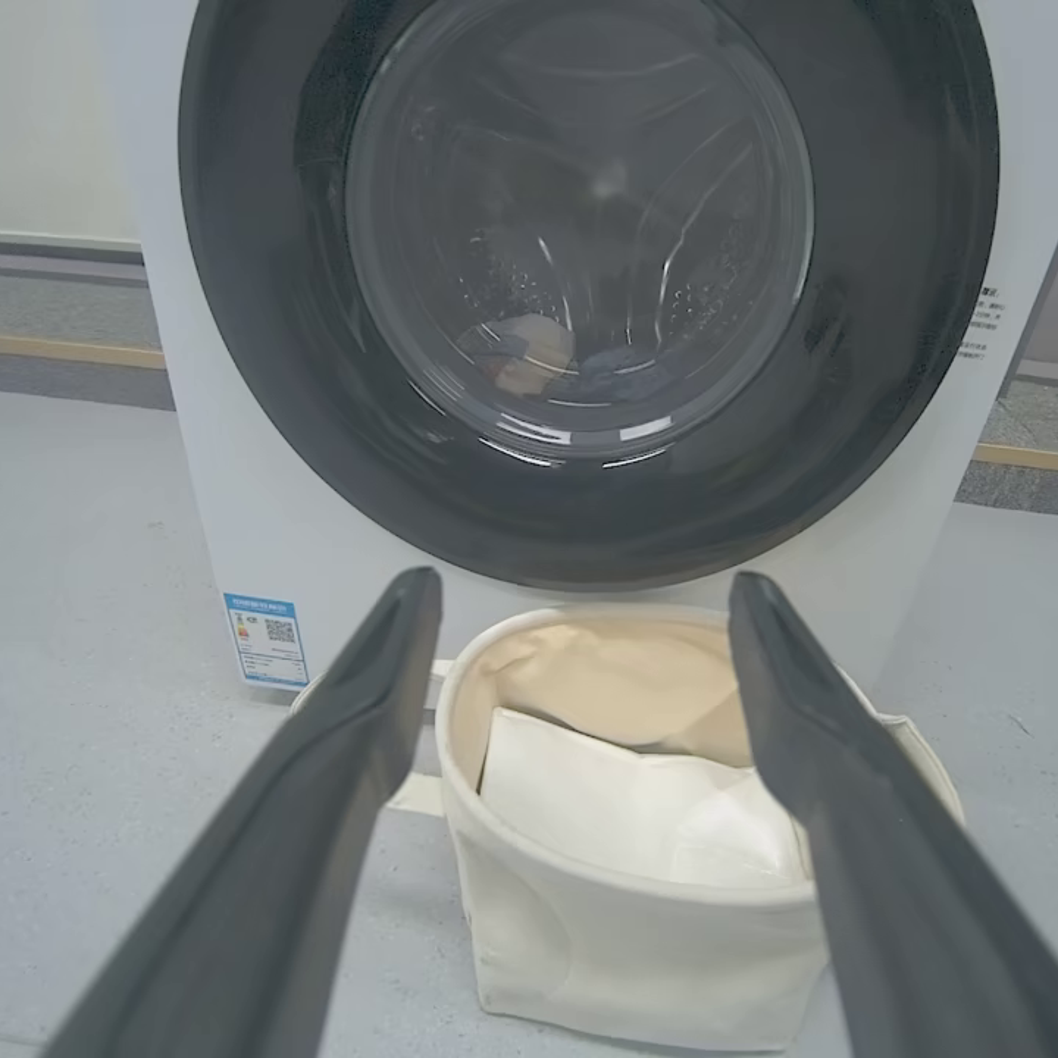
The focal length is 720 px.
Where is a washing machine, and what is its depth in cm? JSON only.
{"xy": [601, 254], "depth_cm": 50.0}
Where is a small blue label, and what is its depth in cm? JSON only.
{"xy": [262, 619], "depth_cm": 66.6}
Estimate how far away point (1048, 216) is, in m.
0.419
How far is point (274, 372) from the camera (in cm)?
47.3
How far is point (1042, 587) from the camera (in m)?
1.008
